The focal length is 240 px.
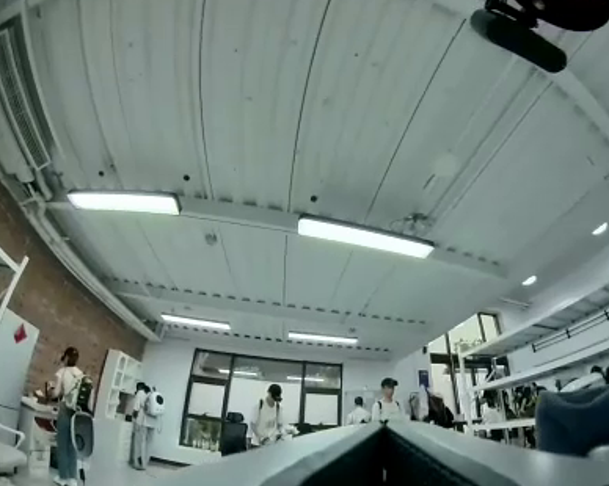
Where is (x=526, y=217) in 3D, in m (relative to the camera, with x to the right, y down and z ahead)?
(2.158, -0.407, 1.752)

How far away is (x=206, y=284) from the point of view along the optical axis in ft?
11.977

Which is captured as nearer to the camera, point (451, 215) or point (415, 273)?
point (451, 215)

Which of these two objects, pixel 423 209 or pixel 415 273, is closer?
pixel 423 209

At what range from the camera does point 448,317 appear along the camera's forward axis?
3361 mm

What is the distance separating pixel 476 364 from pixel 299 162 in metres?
7.209

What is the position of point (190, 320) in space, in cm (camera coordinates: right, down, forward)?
(-192.2, 117.4, 380.5)

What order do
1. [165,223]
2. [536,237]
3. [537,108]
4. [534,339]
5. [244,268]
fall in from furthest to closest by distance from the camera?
[244,268] → [165,223] → [536,237] → [534,339] → [537,108]

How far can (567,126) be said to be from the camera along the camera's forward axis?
108.1 centimetres

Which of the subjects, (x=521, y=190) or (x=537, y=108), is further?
(x=521, y=190)

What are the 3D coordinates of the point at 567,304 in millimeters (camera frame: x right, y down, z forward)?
(1949, 352, 1035)

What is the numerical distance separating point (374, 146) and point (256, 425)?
3.299 m

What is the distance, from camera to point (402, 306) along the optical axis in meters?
3.414

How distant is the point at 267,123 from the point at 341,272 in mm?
1866

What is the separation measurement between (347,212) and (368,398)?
4027mm

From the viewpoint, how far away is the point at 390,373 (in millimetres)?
4527

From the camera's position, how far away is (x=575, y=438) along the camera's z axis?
0.133 feet

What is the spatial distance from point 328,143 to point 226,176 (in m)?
0.926

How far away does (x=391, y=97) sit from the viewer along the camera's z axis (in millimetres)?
1468

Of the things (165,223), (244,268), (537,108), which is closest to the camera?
(537,108)

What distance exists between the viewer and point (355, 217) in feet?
7.477

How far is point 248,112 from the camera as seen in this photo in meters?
1.741

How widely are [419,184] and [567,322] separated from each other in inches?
76.20
